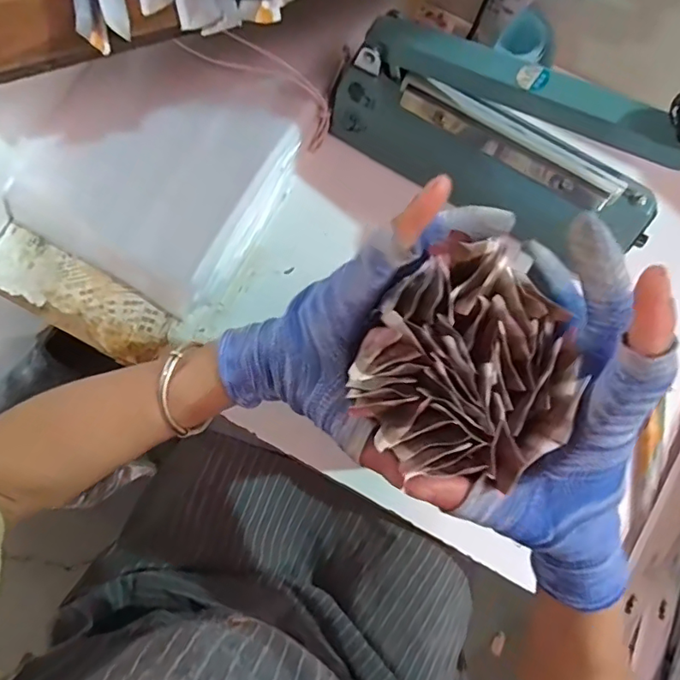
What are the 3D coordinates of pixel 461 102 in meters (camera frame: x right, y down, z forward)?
(0.109, -0.213, 0.460)

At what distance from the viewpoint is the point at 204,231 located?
0.475 m

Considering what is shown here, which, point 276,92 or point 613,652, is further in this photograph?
point 276,92

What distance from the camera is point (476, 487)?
218 mm

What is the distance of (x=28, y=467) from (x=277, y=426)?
221 mm

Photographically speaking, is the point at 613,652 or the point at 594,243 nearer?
the point at 594,243

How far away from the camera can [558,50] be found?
0.536 meters

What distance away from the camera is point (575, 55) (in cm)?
53.9

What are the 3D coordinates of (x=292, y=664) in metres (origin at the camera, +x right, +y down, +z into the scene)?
(-0.024, 0.162, 0.255)

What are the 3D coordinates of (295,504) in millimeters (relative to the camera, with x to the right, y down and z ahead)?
(-43, 161, 503)

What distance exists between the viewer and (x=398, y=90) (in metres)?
0.460

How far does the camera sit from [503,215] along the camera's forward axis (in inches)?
10.05

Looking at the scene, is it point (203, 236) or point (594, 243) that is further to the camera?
point (203, 236)

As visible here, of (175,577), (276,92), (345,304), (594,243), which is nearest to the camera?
(594,243)

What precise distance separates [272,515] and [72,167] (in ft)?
1.254

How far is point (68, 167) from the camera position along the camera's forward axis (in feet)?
1.584

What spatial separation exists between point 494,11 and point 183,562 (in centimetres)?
58.8

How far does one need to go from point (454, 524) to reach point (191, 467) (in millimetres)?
255

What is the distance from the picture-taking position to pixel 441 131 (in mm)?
484

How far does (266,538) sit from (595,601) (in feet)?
1.046

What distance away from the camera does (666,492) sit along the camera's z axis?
0.468 metres

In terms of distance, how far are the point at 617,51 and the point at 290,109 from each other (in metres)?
0.340

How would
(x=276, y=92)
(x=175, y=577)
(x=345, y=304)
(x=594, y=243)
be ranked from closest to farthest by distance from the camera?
(x=594, y=243) → (x=345, y=304) → (x=175, y=577) → (x=276, y=92)
